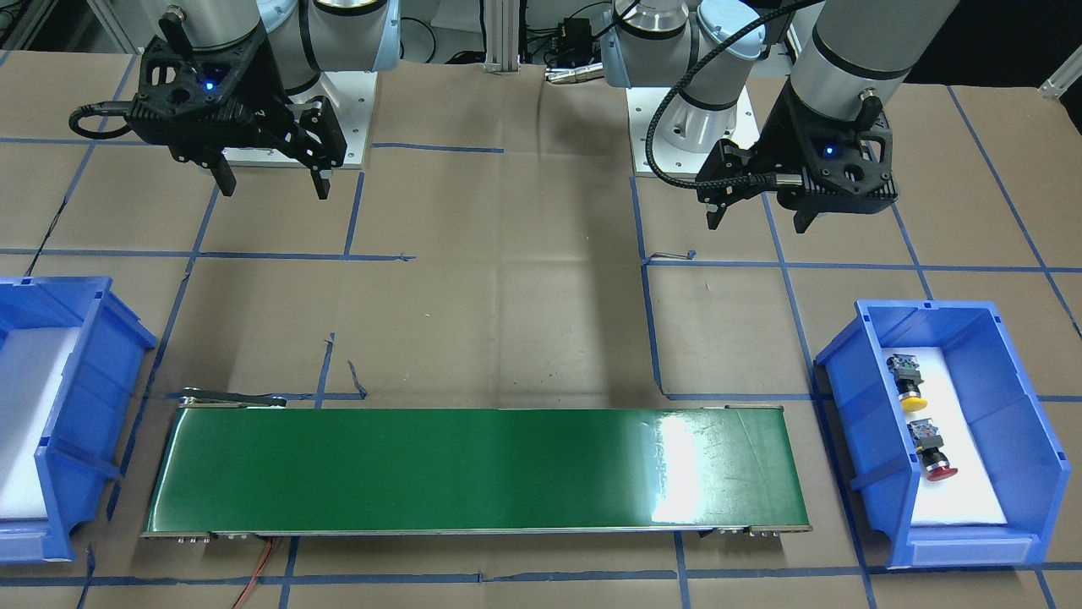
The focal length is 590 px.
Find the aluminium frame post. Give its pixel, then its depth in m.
(502, 17), 1.090 m
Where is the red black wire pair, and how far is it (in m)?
(270, 542), 0.734 m
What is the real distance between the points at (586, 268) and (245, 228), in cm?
57.3
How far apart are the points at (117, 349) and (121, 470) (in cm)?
15.9
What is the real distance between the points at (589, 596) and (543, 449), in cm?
18.8
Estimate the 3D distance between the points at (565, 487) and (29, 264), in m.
0.91
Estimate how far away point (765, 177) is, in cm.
53.4
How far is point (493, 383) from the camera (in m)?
0.86
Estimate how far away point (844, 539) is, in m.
0.78
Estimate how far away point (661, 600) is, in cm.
73.1
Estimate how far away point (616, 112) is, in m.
1.15
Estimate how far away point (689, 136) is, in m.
1.07
